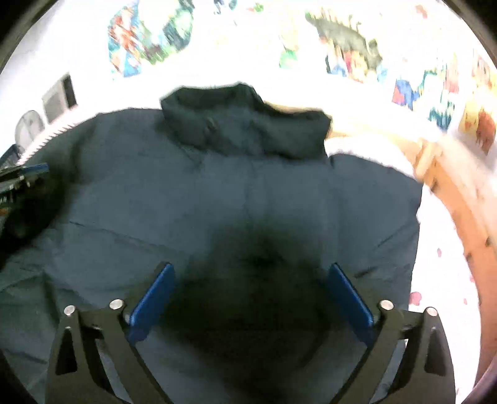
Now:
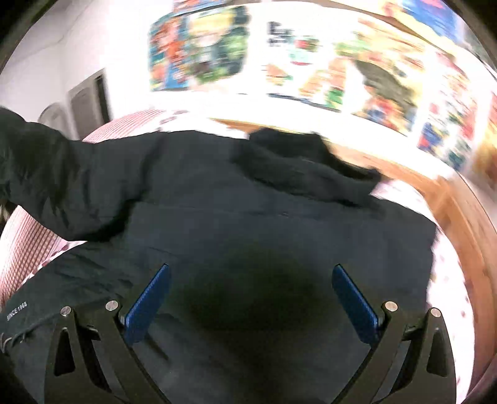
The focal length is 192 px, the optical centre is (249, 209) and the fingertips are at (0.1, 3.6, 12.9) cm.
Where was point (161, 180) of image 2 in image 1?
[88, 162]
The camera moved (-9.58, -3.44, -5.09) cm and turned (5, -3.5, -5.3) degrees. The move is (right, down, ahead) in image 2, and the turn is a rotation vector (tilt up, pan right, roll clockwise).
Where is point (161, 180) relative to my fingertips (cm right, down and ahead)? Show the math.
Same point in image 1: (88, 162)
Lens distortion: too large to triangulate
Depth ≈ 29.7 cm
Right of the camera ≈ -14.9 cm
Down from the camera ≈ -4.9 cm
Offset = (right, down, depth) - fingertips = (-14.9, -4.9, 29.7) - (0.1, 3.6, 12.9) = (-15.0, -8.5, 16.8) cm
Between the fingers? no
